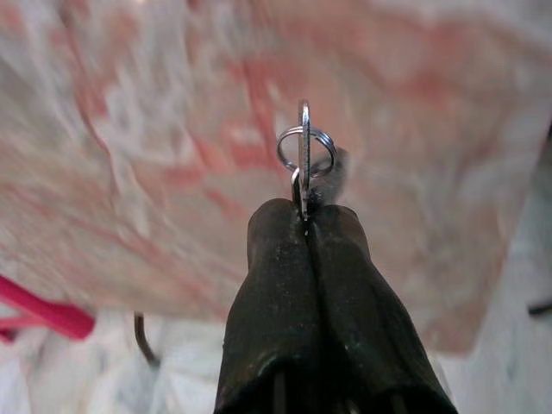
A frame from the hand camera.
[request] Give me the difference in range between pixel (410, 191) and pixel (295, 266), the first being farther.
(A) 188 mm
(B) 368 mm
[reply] (A) 188 mm
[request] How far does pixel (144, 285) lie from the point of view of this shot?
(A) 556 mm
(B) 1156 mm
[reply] (A) 556 mm
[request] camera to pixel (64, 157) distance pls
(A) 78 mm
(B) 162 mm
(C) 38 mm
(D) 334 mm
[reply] (D) 334 mm
